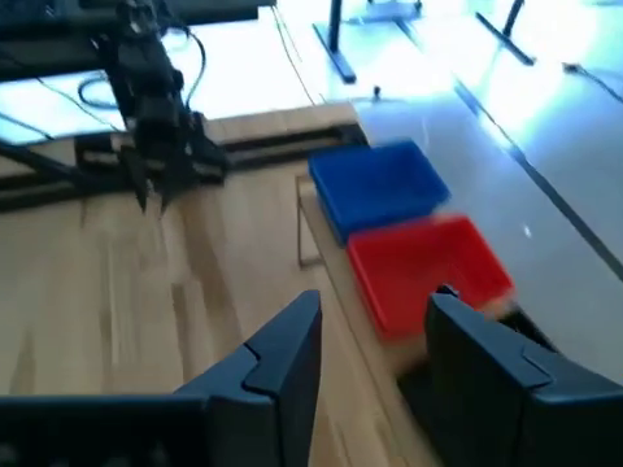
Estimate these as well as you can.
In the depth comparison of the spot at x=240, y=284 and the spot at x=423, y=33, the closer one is the spot at x=240, y=284.
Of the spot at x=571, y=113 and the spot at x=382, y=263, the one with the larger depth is the spot at x=571, y=113.
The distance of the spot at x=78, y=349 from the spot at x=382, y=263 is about 43.2 centimeters.
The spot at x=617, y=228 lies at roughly 194.3 centimeters from the camera.
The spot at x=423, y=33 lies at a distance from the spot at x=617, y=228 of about 194.9 centimeters.
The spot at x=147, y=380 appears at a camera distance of 56.8 centimeters.
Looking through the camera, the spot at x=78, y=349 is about 59.2 centimeters away.
